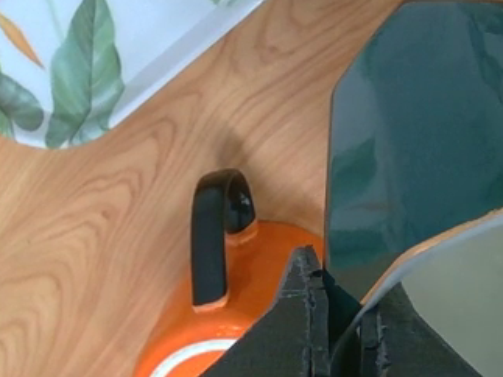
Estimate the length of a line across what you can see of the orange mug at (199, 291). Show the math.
Real span ~ 8.2 cm
Endpoints: (134, 372), (257, 220)
Span in pixels = sqrt((257 - 134)**2 + (372 - 220)**2) = 196 px
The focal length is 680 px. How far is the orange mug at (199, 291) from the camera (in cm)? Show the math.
Depth = focal length * real span / span in pixels = 680 * 8.2 / 196 = 28.4 cm
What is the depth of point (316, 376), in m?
0.08
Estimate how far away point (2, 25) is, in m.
0.28
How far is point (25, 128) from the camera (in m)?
0.28
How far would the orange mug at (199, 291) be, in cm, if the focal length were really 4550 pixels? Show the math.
Depth = focal length * real span / span in pixels = 4550 * 8.2 / 196 = 190.4 cm
